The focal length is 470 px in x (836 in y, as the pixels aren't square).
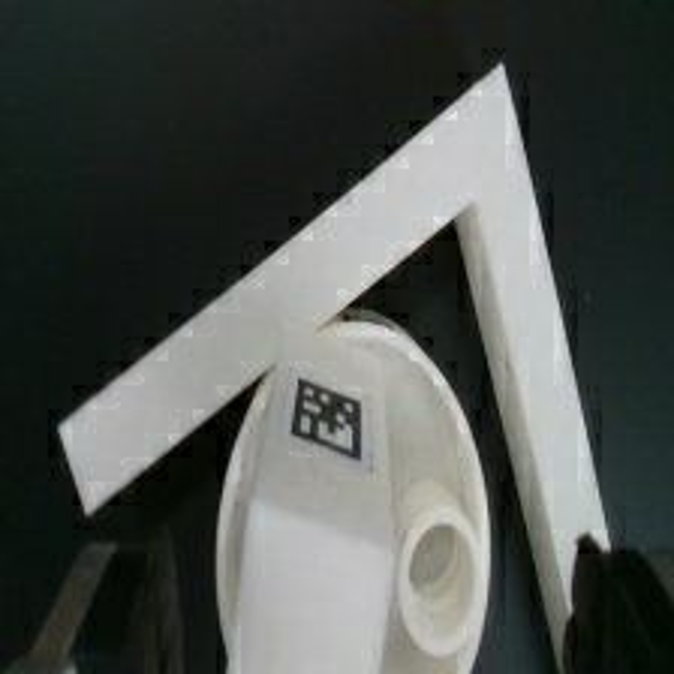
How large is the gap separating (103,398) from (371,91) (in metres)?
0.119

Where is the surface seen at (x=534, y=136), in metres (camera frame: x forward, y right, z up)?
(0.198, 0.080, 0.045)

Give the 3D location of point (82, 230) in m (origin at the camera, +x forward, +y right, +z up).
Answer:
(0.189, -0.103, 0.023)

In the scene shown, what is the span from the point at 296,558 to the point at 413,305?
10.5cm

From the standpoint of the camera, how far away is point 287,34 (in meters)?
0.189

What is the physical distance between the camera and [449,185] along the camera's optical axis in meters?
0.167

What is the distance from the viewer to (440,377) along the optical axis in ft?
0.564

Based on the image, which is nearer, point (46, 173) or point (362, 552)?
point (362, 552)

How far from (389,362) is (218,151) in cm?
8.3

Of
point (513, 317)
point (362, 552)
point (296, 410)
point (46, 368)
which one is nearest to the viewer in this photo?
point (362, 552)

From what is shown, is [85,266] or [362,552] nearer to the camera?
[362,552]

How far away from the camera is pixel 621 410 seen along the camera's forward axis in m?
0.210

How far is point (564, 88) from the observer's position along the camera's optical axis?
197 mm

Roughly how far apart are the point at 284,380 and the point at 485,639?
129mm

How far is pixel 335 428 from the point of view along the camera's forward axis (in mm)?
136

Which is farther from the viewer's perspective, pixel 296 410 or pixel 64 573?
pixel 64 573

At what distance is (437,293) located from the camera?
0.201 meters

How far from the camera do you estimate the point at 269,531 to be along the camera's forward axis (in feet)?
0.360

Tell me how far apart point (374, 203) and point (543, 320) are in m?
0.066

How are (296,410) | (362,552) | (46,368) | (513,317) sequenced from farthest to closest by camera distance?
(46,368), (513,317), (296,410), (362,552)

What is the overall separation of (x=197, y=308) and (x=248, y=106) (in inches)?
1.98

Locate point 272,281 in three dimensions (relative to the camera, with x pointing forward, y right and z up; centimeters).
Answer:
(16.5, -2.4, 1.0)

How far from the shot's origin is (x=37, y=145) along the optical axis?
186mm
